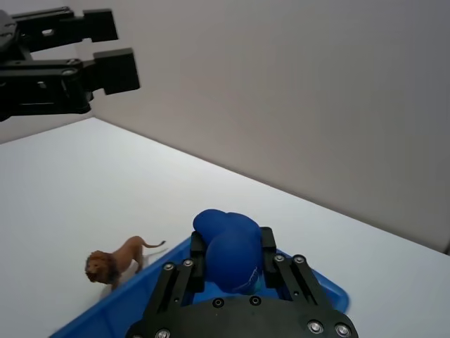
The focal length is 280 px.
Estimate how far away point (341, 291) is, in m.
0.262
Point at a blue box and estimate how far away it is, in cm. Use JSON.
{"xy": [108, 320], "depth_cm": 26.5}
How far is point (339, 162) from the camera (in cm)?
45.1
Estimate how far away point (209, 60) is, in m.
0.539
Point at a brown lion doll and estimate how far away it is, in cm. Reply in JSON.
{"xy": [105, 267], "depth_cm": 31.1}
